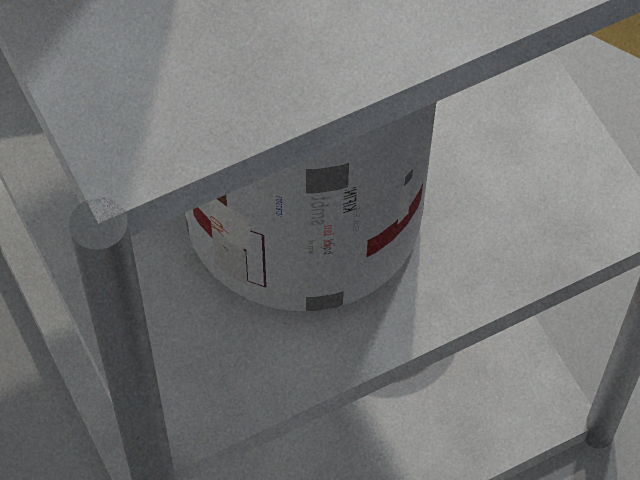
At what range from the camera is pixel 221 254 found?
23.70 inches

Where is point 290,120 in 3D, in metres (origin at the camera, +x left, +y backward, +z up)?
(0.007, -0.447, 0.030)

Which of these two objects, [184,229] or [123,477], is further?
[123,477]

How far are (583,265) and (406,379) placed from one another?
19.3 cm

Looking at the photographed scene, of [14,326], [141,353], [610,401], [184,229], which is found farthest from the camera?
[14,326]

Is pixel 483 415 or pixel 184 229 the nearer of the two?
pixel 184 229

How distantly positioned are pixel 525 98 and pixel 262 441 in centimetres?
16.4

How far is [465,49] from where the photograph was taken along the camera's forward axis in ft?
1.499

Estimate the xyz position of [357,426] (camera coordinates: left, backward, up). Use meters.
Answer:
(-0.017, -0.800, -0.084)

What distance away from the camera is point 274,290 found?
23.85 inches

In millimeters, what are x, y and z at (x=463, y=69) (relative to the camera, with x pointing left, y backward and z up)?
(-37, -457, 44)

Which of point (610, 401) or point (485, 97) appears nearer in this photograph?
point (485, 97)

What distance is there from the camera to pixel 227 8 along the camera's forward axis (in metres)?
0.462

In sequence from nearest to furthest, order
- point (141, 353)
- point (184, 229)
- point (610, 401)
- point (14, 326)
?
point (141, 353), point (184, 229), point (610, 401), point (14, 326)

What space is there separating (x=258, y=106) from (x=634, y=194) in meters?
0.238

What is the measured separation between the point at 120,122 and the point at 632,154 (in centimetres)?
48.2

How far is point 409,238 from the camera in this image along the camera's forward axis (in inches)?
24.20

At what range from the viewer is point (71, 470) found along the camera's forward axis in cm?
80.4

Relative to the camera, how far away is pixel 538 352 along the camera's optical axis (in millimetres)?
818

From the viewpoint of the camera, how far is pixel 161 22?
0.460 meters

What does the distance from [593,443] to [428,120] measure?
29.8 centimetres

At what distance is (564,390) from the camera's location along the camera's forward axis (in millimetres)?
809

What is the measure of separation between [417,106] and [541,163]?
0.199 meters
